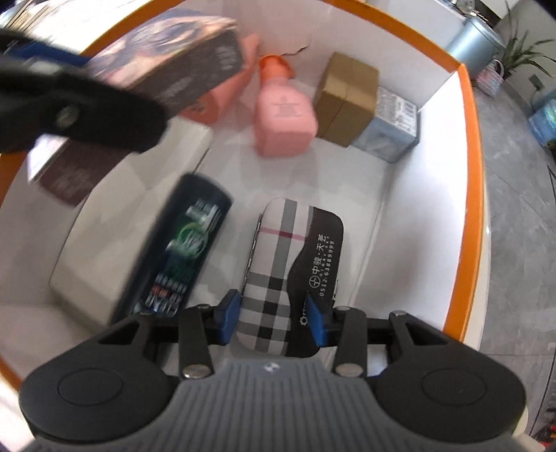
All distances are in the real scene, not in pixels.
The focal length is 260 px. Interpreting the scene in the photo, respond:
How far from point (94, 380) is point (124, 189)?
134 millimetres

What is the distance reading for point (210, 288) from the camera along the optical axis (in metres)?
0.173

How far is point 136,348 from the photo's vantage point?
0.197 ft

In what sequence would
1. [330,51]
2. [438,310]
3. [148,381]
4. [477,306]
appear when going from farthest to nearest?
[477,306] > [330,51] > [438,310] > [148,381]

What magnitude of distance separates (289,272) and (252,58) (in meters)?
0.178

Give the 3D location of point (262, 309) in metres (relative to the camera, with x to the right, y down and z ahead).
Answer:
(-0.007, 0.046, 0.155)

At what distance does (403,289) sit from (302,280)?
6.3 centimetres

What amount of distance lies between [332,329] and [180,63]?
10.3cm

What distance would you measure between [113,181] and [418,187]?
0.212m

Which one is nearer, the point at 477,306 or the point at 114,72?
the point at 114,72

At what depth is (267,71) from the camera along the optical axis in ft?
0.627

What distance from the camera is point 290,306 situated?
158 millimetres

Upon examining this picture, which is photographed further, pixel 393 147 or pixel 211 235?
pixel 393 147

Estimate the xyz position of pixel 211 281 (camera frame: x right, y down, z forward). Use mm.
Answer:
(-43, 33, 175)

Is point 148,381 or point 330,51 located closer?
point 148,381

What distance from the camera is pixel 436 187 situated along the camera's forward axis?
0.466 feet

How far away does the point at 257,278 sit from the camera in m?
0.159

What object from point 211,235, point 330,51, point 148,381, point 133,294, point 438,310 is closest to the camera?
point 148,381

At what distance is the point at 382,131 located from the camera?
0.626ft

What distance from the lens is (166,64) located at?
0.207ft

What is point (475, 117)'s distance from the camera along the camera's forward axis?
0.116 m

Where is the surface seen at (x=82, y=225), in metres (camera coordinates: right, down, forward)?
(-0.122, -0.005, 0.133)

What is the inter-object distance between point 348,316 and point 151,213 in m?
0.126
